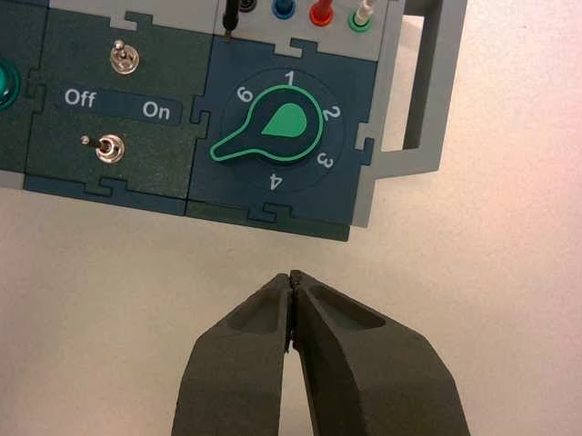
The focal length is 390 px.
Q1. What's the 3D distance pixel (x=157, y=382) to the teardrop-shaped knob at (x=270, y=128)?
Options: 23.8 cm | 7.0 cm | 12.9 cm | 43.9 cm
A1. 23.8 cm

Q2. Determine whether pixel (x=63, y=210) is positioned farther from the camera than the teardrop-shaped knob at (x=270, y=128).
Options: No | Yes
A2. Yes

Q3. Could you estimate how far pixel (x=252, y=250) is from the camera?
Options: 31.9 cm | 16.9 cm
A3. 31.9 cm

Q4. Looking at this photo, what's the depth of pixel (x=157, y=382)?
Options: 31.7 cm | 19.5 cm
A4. 31.7 cm

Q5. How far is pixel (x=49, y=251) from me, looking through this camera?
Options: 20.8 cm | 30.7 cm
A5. 30.7 cm

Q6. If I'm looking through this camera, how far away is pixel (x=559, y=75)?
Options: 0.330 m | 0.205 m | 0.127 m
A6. 0.330 m

